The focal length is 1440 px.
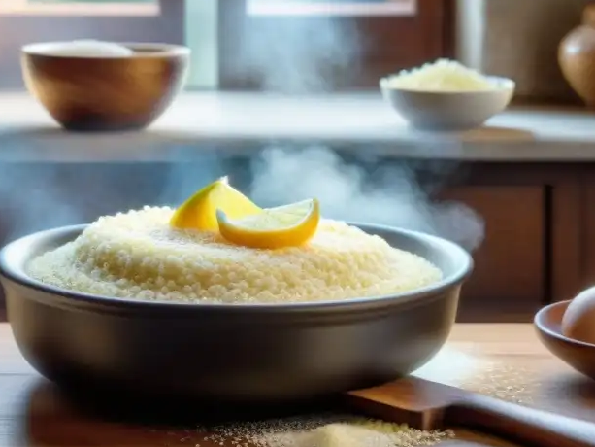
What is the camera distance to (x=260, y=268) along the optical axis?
122cm

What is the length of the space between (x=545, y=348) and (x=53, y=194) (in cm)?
139

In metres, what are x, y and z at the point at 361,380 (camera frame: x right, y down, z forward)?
(0.05, 0.13, 1.23)

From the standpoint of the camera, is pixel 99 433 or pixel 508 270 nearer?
pixel 99 433

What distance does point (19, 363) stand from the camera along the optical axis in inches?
55.7

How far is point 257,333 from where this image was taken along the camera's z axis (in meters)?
1.16

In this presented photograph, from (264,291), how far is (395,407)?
15 centimetres

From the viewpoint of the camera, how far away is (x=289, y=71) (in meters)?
3.45

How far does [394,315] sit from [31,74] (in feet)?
5.53

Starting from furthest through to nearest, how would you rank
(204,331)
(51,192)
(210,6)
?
(210,6), (51,192), (204,331)

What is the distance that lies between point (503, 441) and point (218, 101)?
7.08 ft

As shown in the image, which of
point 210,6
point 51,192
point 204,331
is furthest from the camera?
point 210,6

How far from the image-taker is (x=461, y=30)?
11.3ft

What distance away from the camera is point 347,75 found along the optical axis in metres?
3.47

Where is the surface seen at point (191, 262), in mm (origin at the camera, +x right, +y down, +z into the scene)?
(-90, 33, 1222)

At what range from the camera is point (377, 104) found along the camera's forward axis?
3.23m

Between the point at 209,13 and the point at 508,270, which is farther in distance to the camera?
the point at 209,13

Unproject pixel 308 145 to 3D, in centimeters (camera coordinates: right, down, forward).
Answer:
(2, -15, 270)

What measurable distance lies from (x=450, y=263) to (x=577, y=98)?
2.04 metres

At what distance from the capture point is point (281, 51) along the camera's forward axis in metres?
3.43

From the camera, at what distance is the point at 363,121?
2923 millimetres

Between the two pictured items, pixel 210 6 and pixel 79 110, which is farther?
pixel 210 6

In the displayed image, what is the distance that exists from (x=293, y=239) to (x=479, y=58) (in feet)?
6.92
